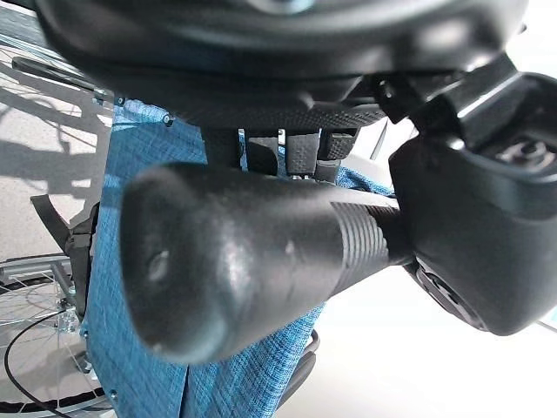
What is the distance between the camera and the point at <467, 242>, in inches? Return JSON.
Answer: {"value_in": 2.9}
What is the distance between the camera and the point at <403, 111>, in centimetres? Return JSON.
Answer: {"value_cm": 6.4}
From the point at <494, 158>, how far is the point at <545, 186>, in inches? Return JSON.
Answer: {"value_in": 0.5}
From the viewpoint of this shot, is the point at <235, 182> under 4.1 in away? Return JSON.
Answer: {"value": true}
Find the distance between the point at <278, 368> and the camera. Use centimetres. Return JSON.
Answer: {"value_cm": 15.4}
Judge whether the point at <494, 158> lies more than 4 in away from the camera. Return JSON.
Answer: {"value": false}
